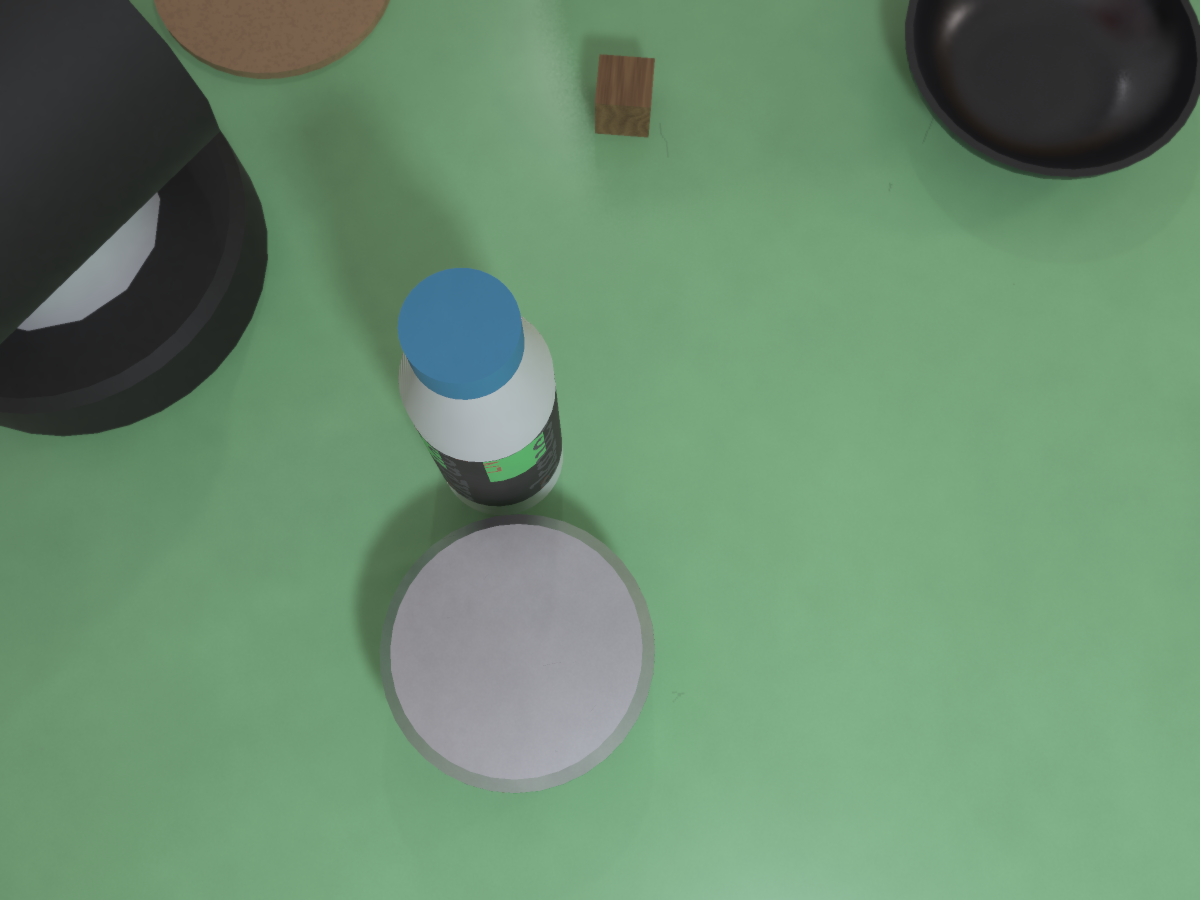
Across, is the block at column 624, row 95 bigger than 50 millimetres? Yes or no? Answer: No.
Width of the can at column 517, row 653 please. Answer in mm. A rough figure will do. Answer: The can at column 517, row 653 is approximately 84 millimetres in width.
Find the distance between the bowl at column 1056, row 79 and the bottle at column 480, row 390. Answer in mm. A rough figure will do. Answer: The bowl at column 1056, row 79 and the bottle at column 480, row 390 are 285 millimetres apart.
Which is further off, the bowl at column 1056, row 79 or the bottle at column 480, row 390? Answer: Out of the bowl at column 1056, row 79 and the bottle at column 480, row 390, the one further from the camera is the bowl.
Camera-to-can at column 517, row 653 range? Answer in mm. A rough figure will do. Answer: Relative to the camera, the can at column 517, row 653 sits at a depth of 337 millimetres.
